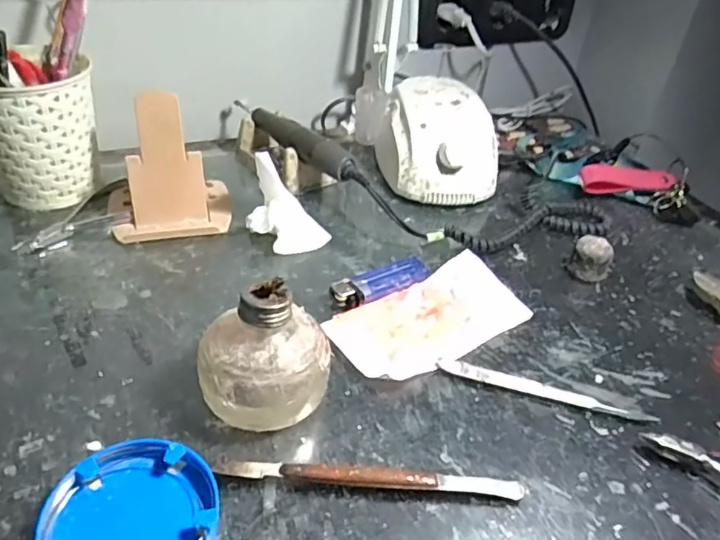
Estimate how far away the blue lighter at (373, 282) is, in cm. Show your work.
Endpoints: (332, 298), (427, 267)
True size ≈ 7.6 cm
Size in pixels = sqrt((427 - 332)^2 + (298 - 267)^2) = 100 px
Focal length ≈ 570 px
Depth = focal length * true size / size in pixels = 570 * 7.6 / 100 = 43.3 cm
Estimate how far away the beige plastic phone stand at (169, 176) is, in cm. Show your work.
Endpoints: (166, 91), (166, 239)
True size ≈ 12.0 cm
Size in pixels = 239 - 91 = 148 px
Depth = focal length * true size / size in pixels = 570 * 12.0 / 148 = 46.2 cm
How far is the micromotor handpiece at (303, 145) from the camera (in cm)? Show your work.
Endpoints: (236, 100), (356, 168)
True size ≈ 13.1 cm
Size in pixels = sqrt((356 - 236)^2 + (168 - 100)^2) = 138 px
Depth = focal length * true size / size in pixels = 570 * 13.1 / 138 = 54.1 cm
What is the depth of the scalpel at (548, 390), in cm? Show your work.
Endpoints: (438, 362), (659, 421)
True size ≈ 14.7 cm
Size in pixels = sqrt((659 - 438)^2 + (421 - 362)^2) = 229 px
Depth = focal length * true size / size in pixels = 570 * 14.7 / 229 = 36.6 cm
